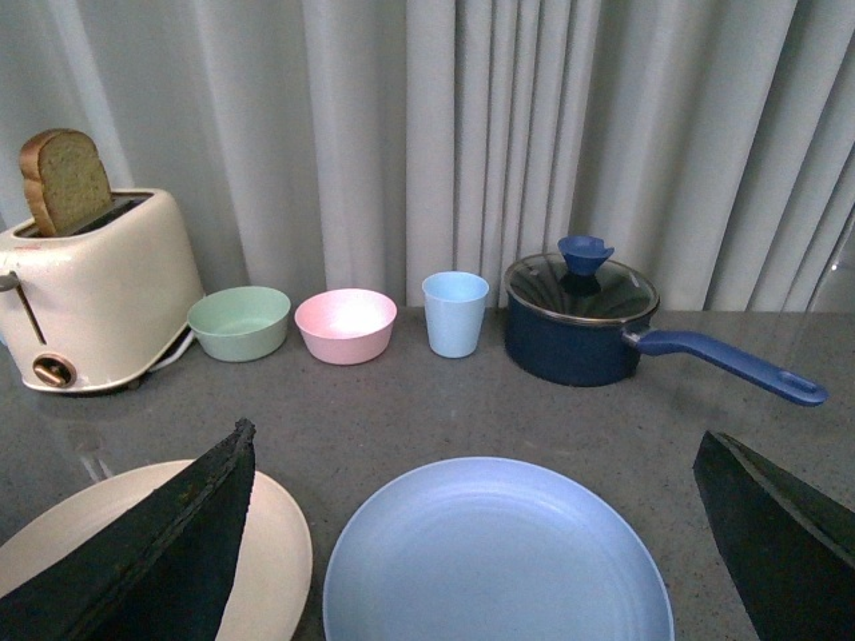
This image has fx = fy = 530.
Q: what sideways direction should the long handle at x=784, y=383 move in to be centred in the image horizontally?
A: left
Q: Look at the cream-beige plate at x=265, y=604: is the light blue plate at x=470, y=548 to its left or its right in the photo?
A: right
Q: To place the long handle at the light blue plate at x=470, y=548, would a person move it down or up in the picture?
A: down
